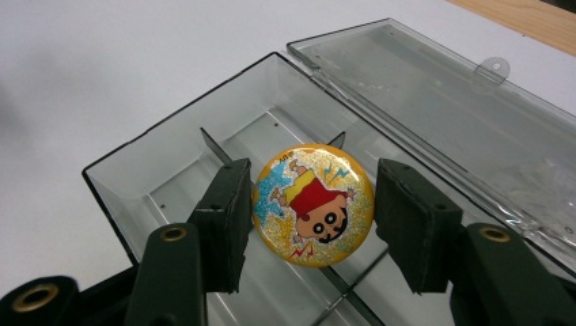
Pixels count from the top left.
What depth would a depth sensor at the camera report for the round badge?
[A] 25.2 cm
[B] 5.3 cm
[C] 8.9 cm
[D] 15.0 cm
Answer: [C] 8.9 cm
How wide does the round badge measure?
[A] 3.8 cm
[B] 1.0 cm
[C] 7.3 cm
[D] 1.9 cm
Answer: [A] 3.8 cm
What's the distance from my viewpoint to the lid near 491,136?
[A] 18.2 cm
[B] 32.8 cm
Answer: [A] 18.2 cm
